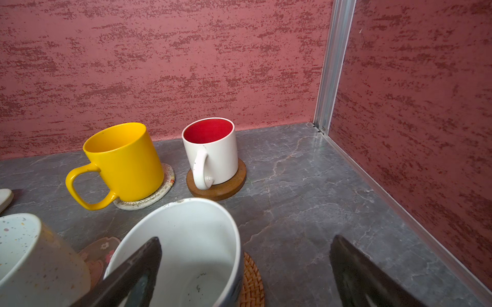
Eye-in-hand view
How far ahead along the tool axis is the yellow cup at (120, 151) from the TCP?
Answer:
Estimated 14.1 cm.
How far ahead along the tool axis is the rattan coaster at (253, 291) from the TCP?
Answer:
Estimated 3.4 cm.
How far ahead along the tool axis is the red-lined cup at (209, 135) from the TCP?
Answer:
Estimated 23.2 cm.
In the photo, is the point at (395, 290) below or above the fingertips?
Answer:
In the photo, the point at (395, 290) is below the fingertips.
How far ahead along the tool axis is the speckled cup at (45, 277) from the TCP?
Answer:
Estimated 1.8 cm.
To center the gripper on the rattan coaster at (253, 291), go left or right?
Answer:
I'd say right.
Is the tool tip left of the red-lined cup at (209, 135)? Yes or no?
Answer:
No.
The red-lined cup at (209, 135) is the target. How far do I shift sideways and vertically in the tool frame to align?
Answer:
You'd move 5.8 cm left and 3.5 cm down.
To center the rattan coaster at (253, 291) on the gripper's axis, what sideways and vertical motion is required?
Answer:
Go 1.3 cm right and 11.4 cm down.
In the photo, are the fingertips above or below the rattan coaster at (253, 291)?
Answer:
The fingertips appear above the rattan coaster at (253, 291) in the photo.
